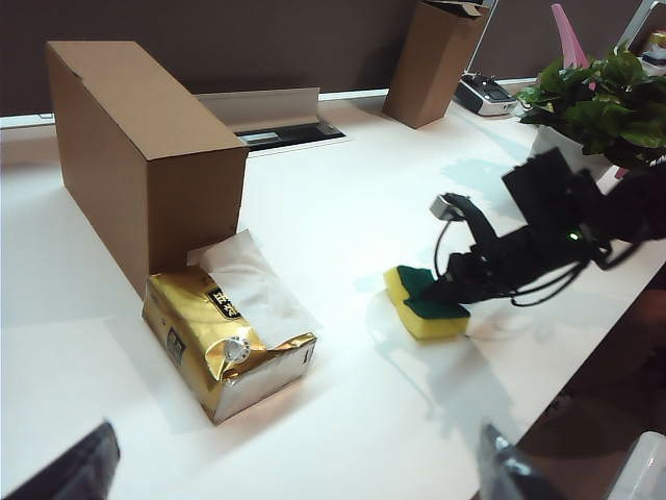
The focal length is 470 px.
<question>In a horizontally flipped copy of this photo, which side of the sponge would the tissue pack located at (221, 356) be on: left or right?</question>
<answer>right</answer>
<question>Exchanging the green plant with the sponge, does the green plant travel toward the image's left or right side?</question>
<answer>left</answer>
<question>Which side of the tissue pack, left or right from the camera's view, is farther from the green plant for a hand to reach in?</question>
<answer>left</answer>
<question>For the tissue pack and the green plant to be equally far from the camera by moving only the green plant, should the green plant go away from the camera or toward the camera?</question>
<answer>toward the camera</answer>
